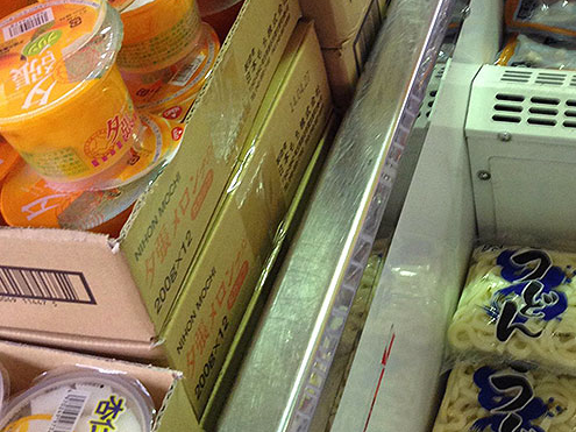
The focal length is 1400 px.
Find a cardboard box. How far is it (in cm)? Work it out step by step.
Pixel: (248, 220)
Endpoints: (189, 398), (312, 26)
Size in pixels = √((312 − 189)² + (398 − 26)²) = 392 px
True size ≈ 22.8 cm
Distance from the camera = focal length × true size ÷ size in pixels = 1400 × 22.8 ÷ 392 = 81.4 cm
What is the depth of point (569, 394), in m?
1.031
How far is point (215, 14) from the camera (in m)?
0.822
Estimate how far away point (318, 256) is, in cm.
82.2
